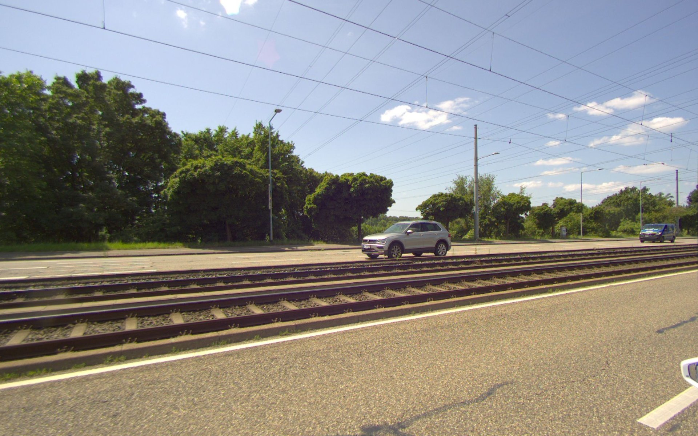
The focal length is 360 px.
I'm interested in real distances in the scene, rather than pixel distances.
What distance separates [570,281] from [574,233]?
44.6 meters

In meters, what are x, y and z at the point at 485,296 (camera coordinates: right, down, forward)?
(2.58, 1.41, 6.90)

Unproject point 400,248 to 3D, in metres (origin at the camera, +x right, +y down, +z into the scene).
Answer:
(2.12, 1.16, 15.56)

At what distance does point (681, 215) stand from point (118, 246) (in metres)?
89.8

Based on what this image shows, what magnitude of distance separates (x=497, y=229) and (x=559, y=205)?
7.83 m

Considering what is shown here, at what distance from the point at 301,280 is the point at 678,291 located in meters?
8.59

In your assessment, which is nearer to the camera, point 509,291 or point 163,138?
point 509,291

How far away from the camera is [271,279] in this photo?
10.0 metres

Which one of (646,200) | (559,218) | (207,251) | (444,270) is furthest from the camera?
(646,200)

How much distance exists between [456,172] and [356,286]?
3684 cm

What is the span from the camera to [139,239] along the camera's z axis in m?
24.3

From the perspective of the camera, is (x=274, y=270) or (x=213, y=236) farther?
(x=213, y=236)

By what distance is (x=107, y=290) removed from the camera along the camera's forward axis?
8.36 m

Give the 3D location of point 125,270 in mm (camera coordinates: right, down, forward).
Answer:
(-6927, 1458, 10963)

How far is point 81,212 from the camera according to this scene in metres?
21.7

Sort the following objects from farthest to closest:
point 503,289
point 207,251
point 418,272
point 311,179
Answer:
point 311,179 > point 207,251 > point 418,272 > point 503,289

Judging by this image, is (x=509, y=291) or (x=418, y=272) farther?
(x=418, y=272)

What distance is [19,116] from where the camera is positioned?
20922 mm

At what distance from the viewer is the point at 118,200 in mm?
23568

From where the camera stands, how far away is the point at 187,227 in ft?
80.3

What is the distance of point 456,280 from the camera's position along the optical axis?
996 centimetres

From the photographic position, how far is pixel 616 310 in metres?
6.21

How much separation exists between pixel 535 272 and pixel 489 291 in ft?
18.7
